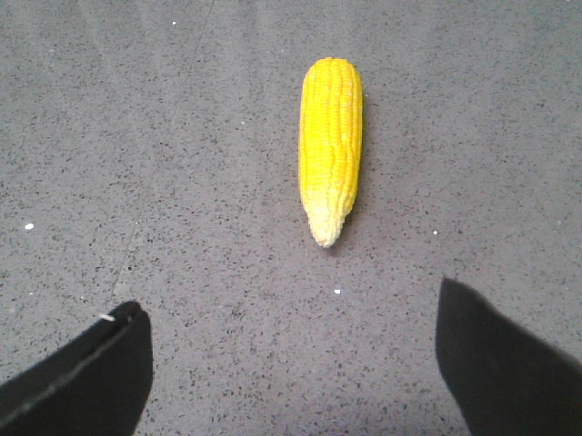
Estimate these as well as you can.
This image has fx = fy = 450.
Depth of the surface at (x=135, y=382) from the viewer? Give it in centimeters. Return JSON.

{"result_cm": 10.4}

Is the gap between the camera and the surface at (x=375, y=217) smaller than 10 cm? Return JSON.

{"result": false}

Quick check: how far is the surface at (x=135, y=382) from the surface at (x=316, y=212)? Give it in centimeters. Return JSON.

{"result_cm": 20.6}

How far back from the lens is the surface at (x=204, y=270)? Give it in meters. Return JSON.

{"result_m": 0.308}

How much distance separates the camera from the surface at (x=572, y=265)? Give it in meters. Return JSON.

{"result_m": 0.305}

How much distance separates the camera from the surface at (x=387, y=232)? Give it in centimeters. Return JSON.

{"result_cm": 32.5}

